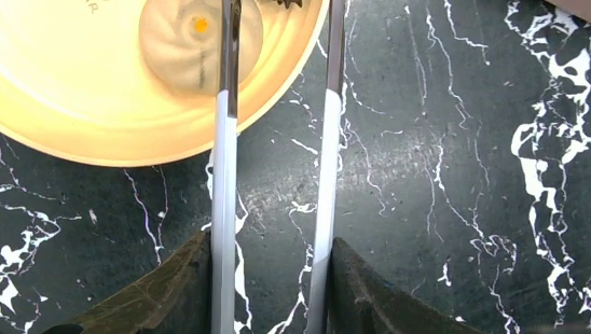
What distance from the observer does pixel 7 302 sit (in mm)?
251

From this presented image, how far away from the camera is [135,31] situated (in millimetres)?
234

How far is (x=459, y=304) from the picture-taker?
1.010 ft

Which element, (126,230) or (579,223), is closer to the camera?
(126,230)

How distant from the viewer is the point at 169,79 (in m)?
0.22

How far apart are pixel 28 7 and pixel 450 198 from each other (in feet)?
0.84

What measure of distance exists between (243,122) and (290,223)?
0.07 meters

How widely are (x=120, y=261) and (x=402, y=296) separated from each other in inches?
8.12

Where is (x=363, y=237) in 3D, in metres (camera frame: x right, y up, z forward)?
(0.042, -0.043, 0.285)

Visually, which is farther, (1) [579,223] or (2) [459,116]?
(1) [579,223]

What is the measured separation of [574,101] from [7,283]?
353mm

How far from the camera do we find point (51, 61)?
229 mm

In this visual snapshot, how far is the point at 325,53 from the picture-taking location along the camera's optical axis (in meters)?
0.26

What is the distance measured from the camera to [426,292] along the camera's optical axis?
30.1cm

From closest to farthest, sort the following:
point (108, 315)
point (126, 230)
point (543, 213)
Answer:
point (108, 315), point (126, 230), point (543, 213)

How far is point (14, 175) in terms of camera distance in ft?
0.79

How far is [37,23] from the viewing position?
0.23 meters

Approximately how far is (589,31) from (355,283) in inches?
10.69

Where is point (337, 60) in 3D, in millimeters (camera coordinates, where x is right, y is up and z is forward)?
(13, 32, 145)

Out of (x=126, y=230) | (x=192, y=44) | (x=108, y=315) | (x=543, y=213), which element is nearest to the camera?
(x=108, y=315)

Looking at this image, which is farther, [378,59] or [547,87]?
[547,87]

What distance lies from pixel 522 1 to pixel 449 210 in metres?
0.13

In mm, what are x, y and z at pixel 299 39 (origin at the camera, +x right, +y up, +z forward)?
(2, 63, 232)
